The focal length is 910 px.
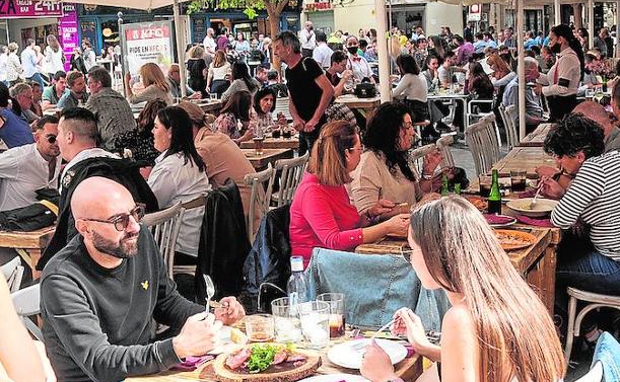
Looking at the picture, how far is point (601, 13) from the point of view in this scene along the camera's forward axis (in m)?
44.5

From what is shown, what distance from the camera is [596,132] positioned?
5.59 metres

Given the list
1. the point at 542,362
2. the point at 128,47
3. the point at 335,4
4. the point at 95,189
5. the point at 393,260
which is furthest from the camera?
the point at 335,4

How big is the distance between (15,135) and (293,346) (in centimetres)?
553

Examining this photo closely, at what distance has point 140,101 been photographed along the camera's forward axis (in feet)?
38.2

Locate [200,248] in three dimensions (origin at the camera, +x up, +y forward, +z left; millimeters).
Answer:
(-340, 5328, 649)

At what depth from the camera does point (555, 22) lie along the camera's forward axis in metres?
19.6

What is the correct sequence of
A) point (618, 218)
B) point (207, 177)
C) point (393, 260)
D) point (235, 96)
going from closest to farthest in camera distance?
point (393, 260), point (618, 218), point (207, 177), point (235, 96)

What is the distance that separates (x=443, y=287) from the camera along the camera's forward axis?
114 inches

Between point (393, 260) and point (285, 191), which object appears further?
point (285, 191)

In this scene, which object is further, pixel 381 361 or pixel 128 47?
pixel 128 47

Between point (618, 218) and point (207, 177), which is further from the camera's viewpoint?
point (207, 177)

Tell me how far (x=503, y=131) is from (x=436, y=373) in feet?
35.4

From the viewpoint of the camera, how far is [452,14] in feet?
164

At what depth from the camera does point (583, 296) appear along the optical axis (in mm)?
5178

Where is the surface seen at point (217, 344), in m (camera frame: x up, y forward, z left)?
(-0.56, 3.30, 0.34)

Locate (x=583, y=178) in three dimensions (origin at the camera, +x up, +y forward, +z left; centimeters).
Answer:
(7, 519, -153)

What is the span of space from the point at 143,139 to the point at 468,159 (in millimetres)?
6805

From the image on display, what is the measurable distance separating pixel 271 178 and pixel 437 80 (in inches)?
424

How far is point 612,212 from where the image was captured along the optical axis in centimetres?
514

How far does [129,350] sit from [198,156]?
3.33m

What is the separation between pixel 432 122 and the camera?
48.3 ft

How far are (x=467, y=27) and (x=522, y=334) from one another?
131ft
